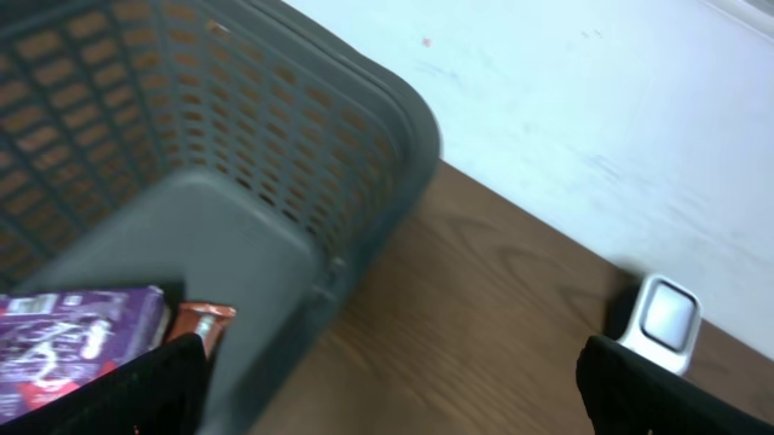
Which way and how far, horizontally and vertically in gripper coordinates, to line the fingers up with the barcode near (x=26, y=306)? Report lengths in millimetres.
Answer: Left 302 millimeters / down 135 millimeters
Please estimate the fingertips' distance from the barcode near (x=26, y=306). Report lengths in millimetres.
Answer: 380 millimeters
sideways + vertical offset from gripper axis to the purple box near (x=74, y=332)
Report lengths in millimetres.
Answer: Left 251 millimeters / down 146 millimeters
